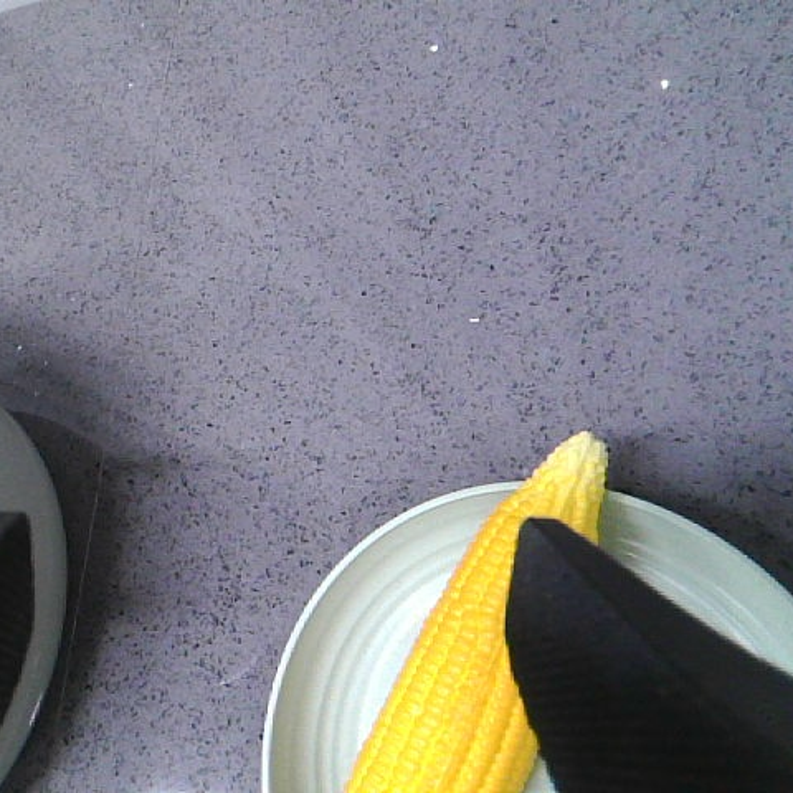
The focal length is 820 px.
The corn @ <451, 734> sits 0.172 m from the gripper's fingertips.
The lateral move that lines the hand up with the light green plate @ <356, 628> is 0.032 m to the right.
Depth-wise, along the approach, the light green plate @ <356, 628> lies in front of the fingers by 0.162 m.
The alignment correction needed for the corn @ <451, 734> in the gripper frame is 0.056 m to the right and 0.129 m down.
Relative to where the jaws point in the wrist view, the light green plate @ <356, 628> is 0.138 m down.
